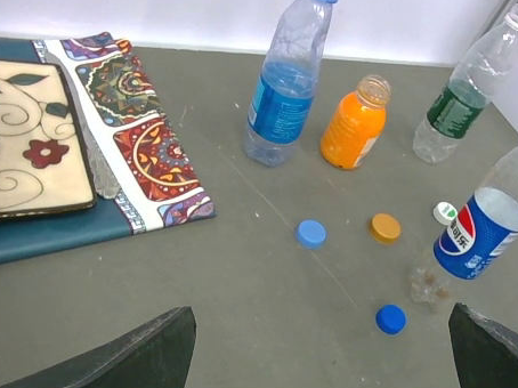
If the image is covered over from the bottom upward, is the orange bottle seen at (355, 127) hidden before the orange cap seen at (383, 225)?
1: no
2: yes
1
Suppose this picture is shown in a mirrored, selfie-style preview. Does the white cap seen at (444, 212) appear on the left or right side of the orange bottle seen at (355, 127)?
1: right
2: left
2
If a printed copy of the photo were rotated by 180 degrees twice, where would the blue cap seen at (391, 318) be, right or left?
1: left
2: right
2
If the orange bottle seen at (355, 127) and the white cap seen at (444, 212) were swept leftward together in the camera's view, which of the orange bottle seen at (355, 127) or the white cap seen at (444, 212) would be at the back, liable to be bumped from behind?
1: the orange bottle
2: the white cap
2
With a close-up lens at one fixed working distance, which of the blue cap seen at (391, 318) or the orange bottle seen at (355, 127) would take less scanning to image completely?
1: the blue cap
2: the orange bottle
1
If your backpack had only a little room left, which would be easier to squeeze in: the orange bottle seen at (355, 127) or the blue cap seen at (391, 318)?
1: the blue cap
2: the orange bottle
1
